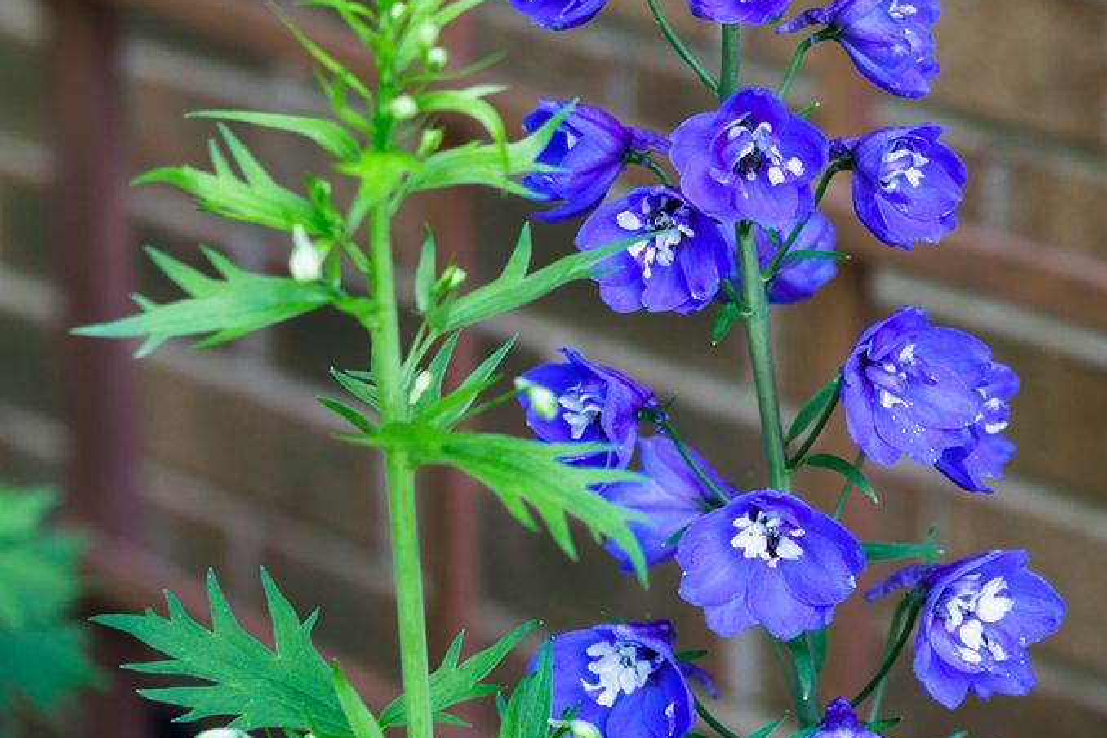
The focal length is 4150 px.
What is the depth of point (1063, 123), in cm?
210.1
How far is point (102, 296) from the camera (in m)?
2.435
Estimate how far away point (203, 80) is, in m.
2.618
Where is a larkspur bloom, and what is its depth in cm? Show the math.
Position in the image: (768, 565)
Edge pixels: (680, 564), (862, 567)
Span in pixels = sqrt((862 - 680)**2 + (567 - 564)**2) = 182 px
True span ~ 4.9 cm
Depth = focal length * true span / span in pixels = 4150 * 4.9 / 182 = 111.7 cm
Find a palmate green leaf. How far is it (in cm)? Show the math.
Position in the image: (237, 665)
Edge pixels: (97, 619), (342, 706)
Span in pixels = sqrt((342 - 97)**2 + (706 - 619)**2) = 260 px
True span ~ 6.9 cm
Depth = focal length * true span / span in pixels = 4150 * 6.9 / 260 = 110.1 cm
